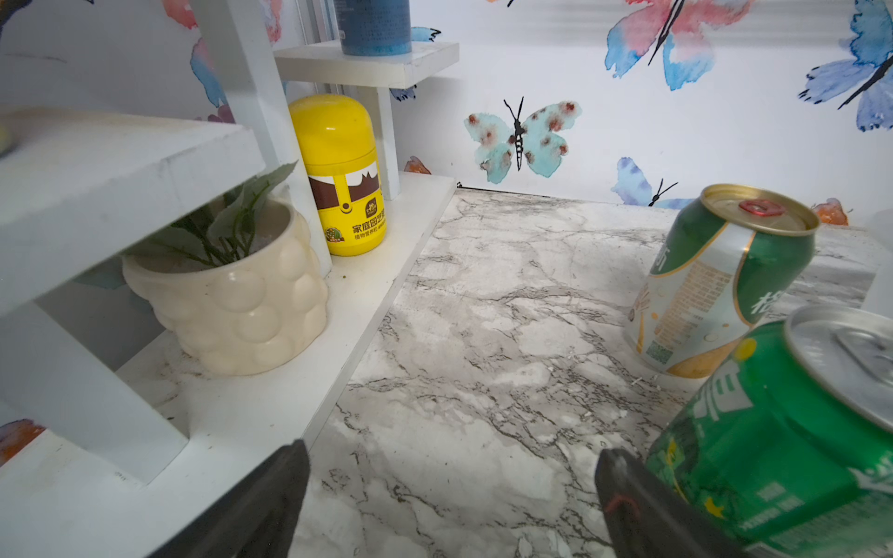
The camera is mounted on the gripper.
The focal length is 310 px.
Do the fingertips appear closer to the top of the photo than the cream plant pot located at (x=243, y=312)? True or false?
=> false
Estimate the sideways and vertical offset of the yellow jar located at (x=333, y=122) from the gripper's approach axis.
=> left 9.1 cm and up 8.3 cm
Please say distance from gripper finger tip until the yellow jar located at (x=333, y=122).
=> around 24.1 cm
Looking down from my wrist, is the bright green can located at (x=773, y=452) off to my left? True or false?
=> false
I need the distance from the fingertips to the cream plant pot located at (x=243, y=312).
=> around 14.7 cm
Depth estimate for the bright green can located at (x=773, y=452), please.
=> around 10.6 cm
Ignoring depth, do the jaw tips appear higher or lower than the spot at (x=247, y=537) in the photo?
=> higher
